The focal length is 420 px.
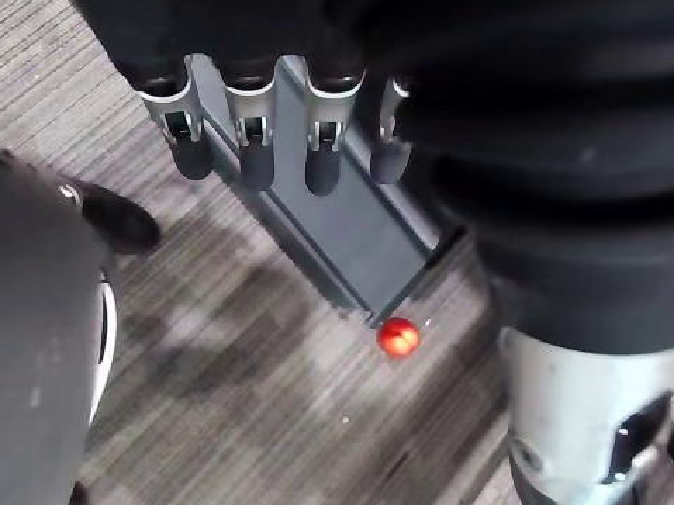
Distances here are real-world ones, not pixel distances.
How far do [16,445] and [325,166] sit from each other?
0.135 metres

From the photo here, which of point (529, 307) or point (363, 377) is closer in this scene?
point (529, 307)

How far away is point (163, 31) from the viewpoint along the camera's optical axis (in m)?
0.080

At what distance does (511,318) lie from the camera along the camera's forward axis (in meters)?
0.079

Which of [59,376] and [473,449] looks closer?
[59,376]

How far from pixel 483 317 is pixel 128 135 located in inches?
24.07

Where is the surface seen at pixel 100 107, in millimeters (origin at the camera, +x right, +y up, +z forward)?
(-276, 169, 497)

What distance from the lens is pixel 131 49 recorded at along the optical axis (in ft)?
0.284

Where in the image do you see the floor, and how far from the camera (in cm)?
[263,415], 58.7 cm

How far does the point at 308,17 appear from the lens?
2.78 inches

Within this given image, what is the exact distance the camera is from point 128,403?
51.5cm

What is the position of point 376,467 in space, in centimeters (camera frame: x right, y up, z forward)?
(6.2, -34.0, 65.7)

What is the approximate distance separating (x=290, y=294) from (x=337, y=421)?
208 millimetres

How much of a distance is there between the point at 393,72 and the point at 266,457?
2.037ft

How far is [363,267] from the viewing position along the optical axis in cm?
54.7

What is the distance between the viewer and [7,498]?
10.5 centimetres

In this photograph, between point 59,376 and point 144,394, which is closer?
point 59,376

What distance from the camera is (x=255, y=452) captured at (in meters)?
0.580
